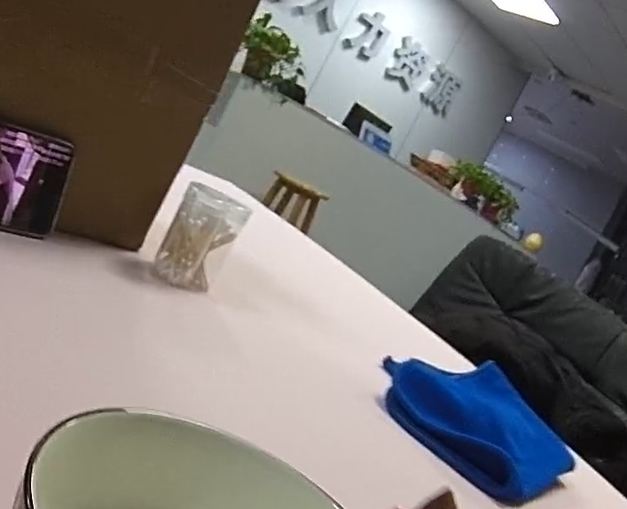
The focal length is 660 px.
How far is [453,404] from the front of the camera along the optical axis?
55.9 centimetres

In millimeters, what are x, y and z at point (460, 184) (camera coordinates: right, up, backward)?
(991, 485, -4384)

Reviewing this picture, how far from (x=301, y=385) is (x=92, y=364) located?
0.601 ft

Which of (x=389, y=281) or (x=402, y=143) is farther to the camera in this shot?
(x=402, y=143)

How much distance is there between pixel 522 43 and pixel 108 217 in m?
5.93

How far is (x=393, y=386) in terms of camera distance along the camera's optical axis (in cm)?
54.0

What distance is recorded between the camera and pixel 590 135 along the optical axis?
20.800 ft

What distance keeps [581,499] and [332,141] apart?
3033 millimetres

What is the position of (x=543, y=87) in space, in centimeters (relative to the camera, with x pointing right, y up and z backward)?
(241.2, 179.9, -650.6)

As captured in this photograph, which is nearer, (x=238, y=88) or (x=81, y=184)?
(x=81, y=184)

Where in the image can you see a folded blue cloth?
[471, 427]

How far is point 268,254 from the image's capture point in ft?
2.80

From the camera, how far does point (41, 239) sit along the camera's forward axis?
0.48 m

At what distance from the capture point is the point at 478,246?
2.32 m

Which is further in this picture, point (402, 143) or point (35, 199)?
point (402, 143)

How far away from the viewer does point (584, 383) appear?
182.5cm

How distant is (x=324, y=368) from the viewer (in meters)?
0.55

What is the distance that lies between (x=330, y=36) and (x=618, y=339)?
151.72 inches
